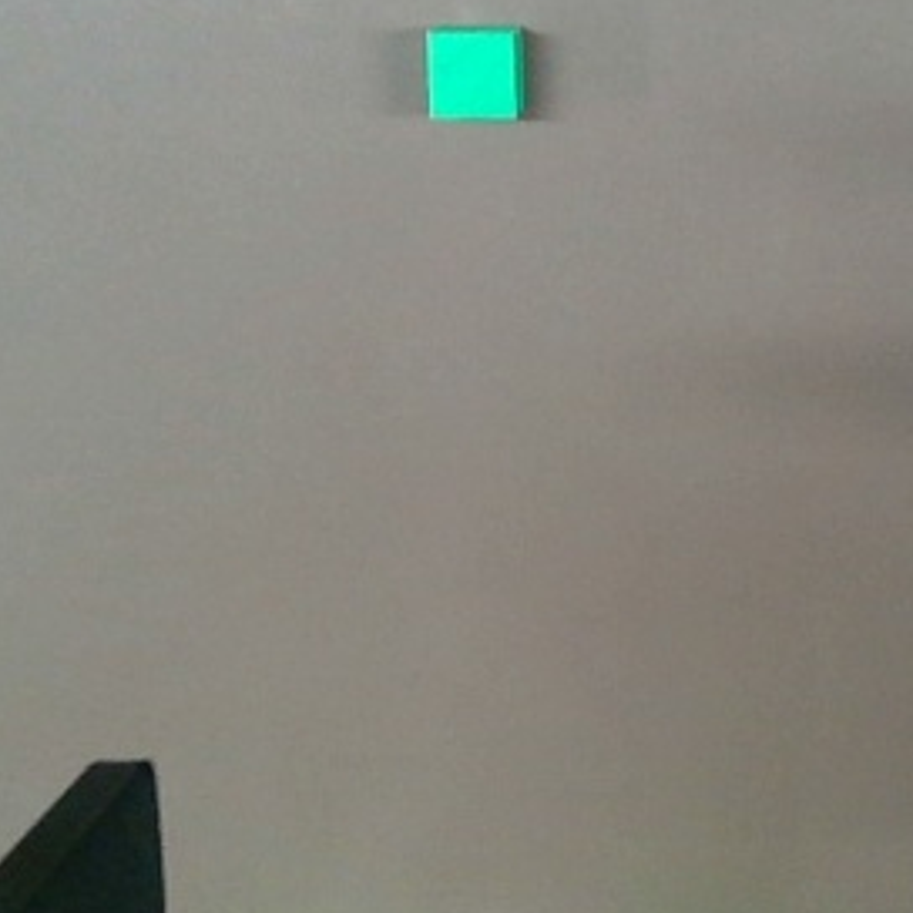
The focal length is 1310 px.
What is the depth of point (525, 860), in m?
0.665
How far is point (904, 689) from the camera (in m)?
0.631
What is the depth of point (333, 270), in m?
0.574
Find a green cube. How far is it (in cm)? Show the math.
Pixel: (471, 65)
Edge pixels: (427, 73), (525, 73)
Apparent size = 525 - 427 = 98 px
Actual size: about 3.8 cm
Distance from the camera = focal length * actual size / apparent size = 1310 * 3.8 / 98 = 50.8 cm
